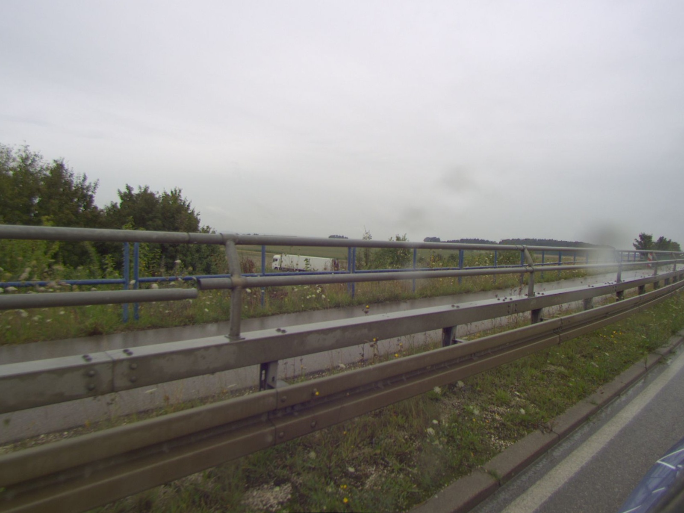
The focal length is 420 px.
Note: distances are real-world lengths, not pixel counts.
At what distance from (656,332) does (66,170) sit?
24.8 metres

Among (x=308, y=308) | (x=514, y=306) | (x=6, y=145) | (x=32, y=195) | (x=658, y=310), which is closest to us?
(x=514, y=306)

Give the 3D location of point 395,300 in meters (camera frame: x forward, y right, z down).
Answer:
(8.68, 1.08, 0.86)

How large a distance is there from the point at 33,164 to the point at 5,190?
7.17ft

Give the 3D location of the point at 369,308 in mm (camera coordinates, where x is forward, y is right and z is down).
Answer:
(8073, 521, 950)

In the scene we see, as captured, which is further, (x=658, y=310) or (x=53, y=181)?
(x=53, y=181)

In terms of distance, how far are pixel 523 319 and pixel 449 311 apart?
4.32ft

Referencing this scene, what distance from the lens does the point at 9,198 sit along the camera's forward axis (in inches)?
786

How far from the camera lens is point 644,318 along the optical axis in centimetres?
804

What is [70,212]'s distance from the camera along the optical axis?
68.4 ft

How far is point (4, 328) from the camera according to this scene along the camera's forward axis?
462 centimetres

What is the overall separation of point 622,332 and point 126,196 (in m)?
24.4

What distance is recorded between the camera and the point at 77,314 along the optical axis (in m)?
5.06

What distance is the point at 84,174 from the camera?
867 inches

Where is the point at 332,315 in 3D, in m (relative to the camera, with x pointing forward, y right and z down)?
(6.96, -0.16, 0.93)

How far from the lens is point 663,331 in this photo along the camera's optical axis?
7263 mm

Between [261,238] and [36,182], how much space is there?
778 inches

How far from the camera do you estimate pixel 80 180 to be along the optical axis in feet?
73.1

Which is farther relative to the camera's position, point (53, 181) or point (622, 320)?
point (53, 181)

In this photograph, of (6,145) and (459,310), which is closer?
(459,310)

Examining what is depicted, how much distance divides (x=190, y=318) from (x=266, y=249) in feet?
5.38

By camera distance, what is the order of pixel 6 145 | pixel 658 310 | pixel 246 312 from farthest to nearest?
pixel 6 145 > pixel 658 310 > pixel 246 312

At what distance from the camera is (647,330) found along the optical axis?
23.8 feet
